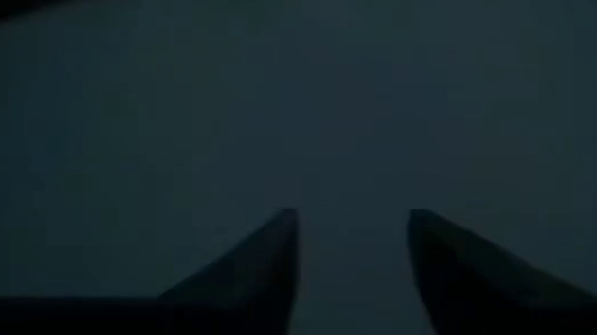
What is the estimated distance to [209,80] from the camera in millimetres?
395

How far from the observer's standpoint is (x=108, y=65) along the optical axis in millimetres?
429

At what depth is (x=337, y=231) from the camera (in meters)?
0.288

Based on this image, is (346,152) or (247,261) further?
(346,152)

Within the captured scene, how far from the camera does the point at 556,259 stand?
0.253 m

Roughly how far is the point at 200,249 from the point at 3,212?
191 mm

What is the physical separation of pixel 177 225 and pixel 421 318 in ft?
0.657

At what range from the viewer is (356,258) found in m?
0.275

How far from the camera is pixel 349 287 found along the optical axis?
0.265 metres

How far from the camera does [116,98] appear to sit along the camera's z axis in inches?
15.71

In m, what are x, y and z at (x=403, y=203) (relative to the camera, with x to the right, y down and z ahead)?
(0.084, 0.029, 0.292)

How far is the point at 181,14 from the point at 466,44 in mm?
337

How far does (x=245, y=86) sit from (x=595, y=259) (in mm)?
333

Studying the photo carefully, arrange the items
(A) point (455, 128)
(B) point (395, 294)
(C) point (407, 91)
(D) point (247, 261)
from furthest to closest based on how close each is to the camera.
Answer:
(C) point (407, 91) → (A) point (455, 128) → (B) point (395, 294) → (D) point (247, 261)

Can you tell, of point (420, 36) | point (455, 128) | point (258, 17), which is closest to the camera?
point (455, 128)

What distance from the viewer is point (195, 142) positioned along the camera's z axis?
35.4 centimetres

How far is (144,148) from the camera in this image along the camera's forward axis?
1.177ft

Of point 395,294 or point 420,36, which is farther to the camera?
point 420,36

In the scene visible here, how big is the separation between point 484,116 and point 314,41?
0.195m

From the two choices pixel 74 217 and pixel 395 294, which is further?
pixel 74 217

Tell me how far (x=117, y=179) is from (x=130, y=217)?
0.044 m

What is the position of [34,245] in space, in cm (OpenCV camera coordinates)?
(-21.8, 6.5, 32.0)

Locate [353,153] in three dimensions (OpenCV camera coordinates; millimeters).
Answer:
(48, -12, 323)
